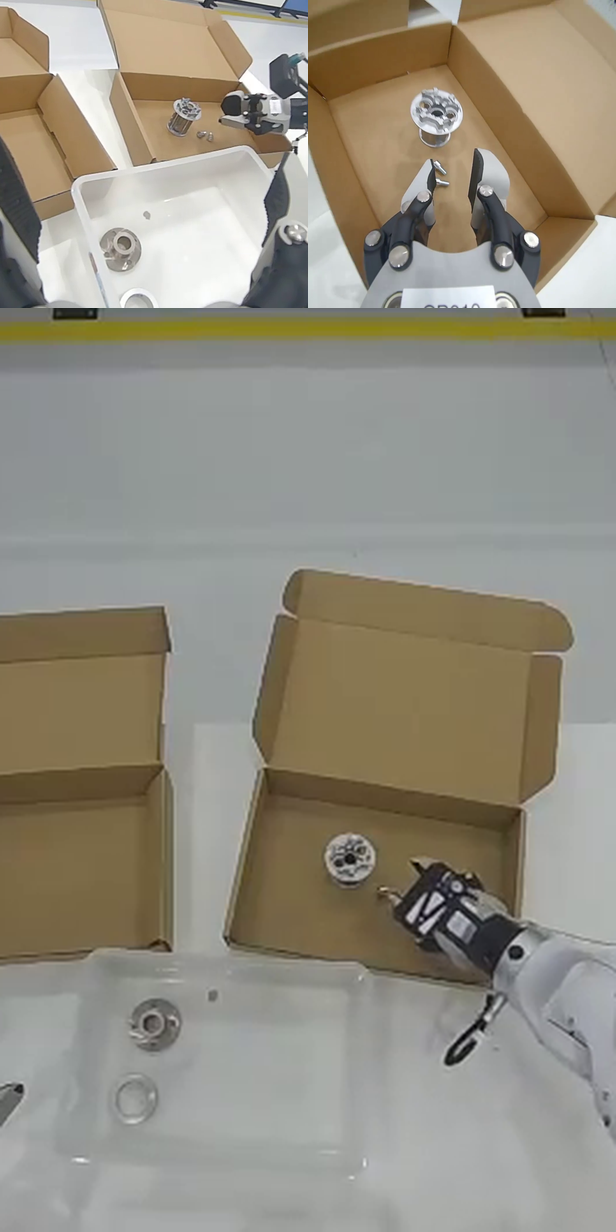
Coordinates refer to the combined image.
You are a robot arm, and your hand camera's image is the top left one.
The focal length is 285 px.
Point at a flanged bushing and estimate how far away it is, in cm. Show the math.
Pixel: (122, 246)
Opposite edges: (114, 228), (129, 271)
Size in the image = √((129 − 114)² + (271 − 228)²) = 46 px
Actual size ≈ 5.8 cm
Distance = focal length × actual size ÷ size in the image = 285 × 5.8 ÷ 46 = 35.9 cm
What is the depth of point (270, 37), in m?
2.753
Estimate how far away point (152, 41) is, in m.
0.623
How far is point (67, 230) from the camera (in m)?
0.380
